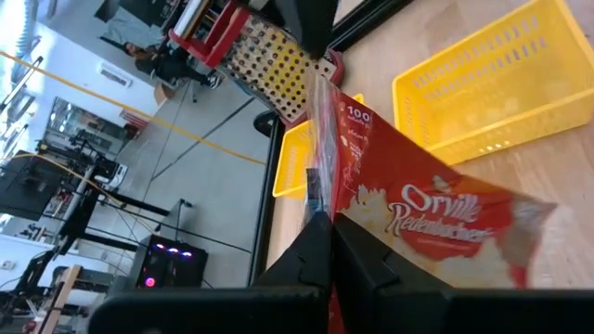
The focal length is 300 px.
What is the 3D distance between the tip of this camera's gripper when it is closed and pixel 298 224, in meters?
0.34

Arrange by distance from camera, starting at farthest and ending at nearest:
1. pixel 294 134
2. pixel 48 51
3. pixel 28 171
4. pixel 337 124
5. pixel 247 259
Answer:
1. pixel 48 51
2. pixel 28 171
3. pixel 247 259
4. pixel 294 134
5. pixel 337 124

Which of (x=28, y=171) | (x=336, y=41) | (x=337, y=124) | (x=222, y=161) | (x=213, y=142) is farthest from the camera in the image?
(x=213, y=142)

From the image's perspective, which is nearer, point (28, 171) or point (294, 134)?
point (294, 134)

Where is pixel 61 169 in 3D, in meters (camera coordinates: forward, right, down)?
(2.439, -1.951, -0.006)

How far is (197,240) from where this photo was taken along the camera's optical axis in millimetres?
2704

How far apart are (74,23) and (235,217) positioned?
434.7 cm

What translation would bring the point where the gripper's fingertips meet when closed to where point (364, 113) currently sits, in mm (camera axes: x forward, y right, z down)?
(15, 17, -42)

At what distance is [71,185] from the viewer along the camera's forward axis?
97.19 inches

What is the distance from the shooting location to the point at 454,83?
0.33 meters

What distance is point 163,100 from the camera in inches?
232.89

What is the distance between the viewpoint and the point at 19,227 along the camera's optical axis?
288.5 centimetres

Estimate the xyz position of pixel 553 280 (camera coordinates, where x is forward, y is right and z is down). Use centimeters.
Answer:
(21.2, 18.1, 7.9)

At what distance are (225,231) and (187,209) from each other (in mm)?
1021

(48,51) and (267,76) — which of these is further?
(48,51)

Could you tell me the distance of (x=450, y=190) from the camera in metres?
0.14

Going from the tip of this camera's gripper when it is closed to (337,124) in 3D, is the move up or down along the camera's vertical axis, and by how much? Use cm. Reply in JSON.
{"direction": "up", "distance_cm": 3.7}

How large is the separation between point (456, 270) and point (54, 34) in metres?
6.16

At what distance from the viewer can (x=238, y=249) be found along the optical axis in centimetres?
212.9

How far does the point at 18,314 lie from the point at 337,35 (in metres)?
3.13

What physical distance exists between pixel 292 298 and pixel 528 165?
0.30 m

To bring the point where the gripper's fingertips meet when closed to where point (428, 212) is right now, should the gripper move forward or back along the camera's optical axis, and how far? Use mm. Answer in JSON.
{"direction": "forward", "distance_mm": 23}

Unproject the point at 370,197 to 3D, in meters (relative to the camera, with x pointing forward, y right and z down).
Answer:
(0.120, 0.029, 0.011)

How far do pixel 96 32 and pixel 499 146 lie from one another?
5846 mm

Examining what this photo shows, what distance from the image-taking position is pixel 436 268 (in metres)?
0.14

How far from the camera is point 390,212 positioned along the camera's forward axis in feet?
0.41
